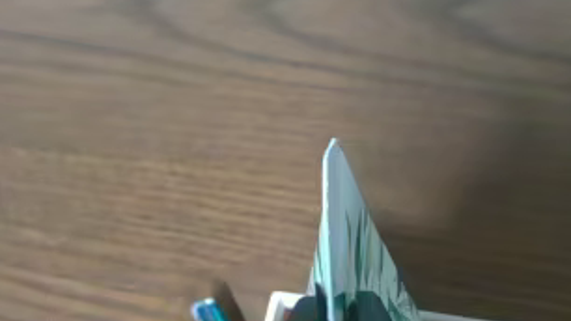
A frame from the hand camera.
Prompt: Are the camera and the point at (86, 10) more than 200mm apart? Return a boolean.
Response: True

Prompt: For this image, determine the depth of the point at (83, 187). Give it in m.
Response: 0.352m.

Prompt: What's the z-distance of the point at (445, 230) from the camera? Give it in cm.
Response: 29.1cm.

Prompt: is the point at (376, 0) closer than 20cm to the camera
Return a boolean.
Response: False

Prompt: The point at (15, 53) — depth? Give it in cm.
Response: 40.8cm.

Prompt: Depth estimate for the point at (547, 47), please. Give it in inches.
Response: 12.4in.

